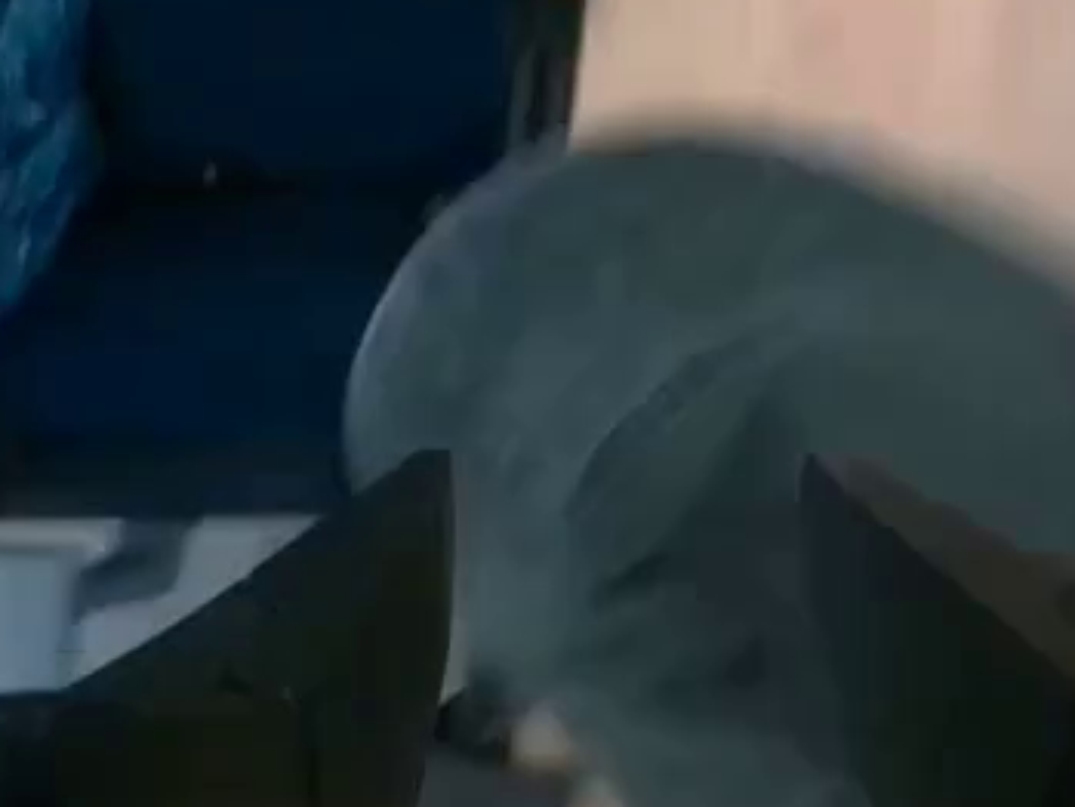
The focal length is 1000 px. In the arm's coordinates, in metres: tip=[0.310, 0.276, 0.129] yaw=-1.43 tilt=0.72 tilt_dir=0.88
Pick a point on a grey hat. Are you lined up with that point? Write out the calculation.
Grey hat: at (796, 349)
Where the gripper would land if it went straight down: (893, 482)
Offset right in the image: about -0.009 m
Offset up in the image: about 0.027 m
Image right, in the arm's axes = (cos(yaw), sin(yaw)) = (cos(-1.43), sin(-1.43)) = (0.140, -0.990)
Image up, in the arm's axes = (-sin(yaw), cos(yaw)) = (0.990, 0.140)
Move = offset right * image right + offset up * image up = -0.009 * (0.140, -0.990) + 0.027 * (0.990, 0.140) = (0.025, 0.013) m
New position = tip + move = (0.310, 0.276) + (0.025, 0.013) = (0.335, 0.289) m
Distance to move = sqrt(0.025^2 + 0.013^2) = 0.028 m
Lined up (within 0.02 m)? 0.028 >= 0.02, so no
